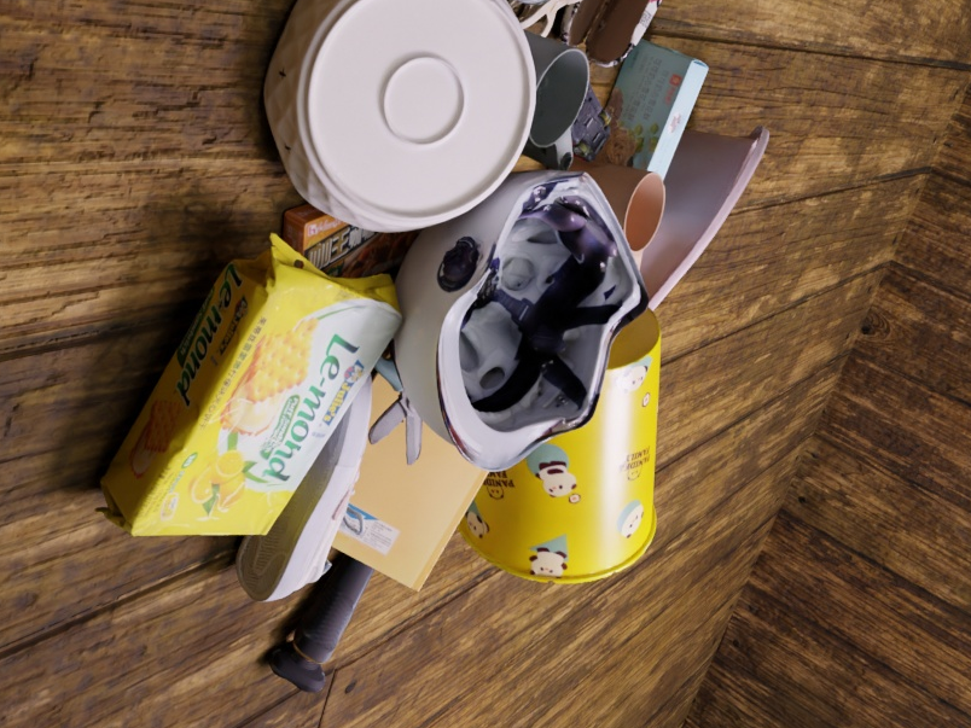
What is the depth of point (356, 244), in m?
0.889
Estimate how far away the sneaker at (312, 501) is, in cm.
96.4
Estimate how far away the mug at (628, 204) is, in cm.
114.3
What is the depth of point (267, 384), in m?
0.792
